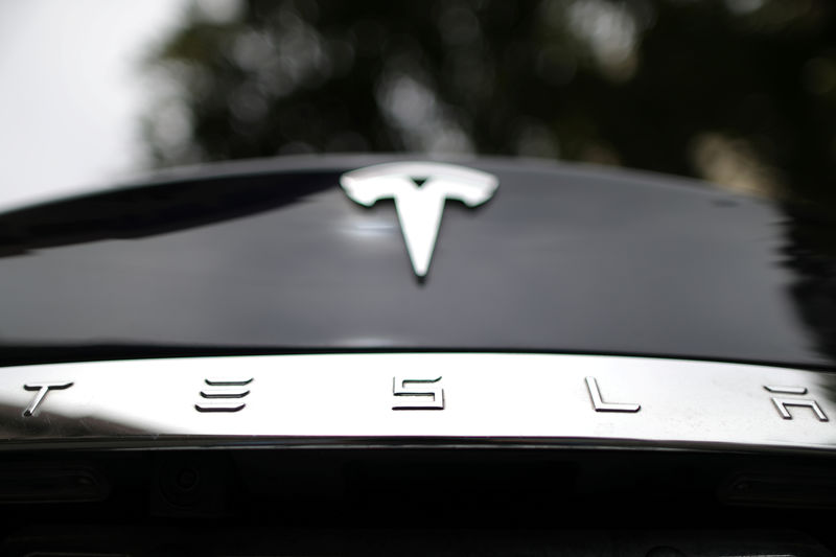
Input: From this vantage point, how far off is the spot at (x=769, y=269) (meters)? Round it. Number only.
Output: 0.65
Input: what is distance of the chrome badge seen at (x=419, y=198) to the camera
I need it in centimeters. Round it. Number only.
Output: 67
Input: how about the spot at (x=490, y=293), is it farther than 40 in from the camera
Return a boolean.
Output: false
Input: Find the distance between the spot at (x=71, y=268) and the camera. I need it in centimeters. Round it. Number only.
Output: 64
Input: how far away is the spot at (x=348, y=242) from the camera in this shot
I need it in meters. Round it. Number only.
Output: 0.65
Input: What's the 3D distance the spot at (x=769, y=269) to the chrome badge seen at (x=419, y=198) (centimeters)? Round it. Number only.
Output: 20
